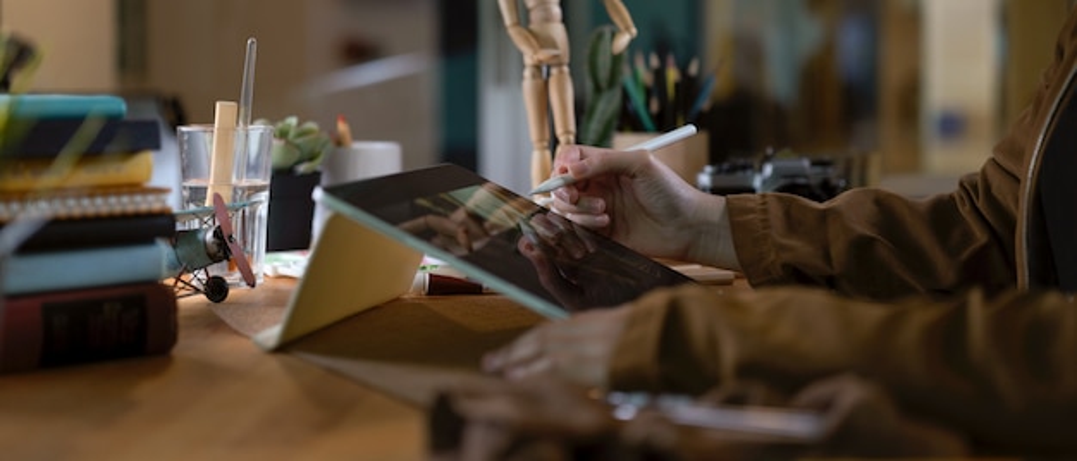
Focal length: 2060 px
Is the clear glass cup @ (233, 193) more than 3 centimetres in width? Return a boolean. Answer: true
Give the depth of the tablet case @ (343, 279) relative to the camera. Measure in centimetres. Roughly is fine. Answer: ~135 centimetres
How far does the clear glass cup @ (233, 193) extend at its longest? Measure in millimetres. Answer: ~130 millimetres
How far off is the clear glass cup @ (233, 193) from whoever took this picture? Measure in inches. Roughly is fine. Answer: ~64 inches
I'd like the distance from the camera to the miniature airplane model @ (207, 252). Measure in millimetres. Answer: ~1527 millimetres
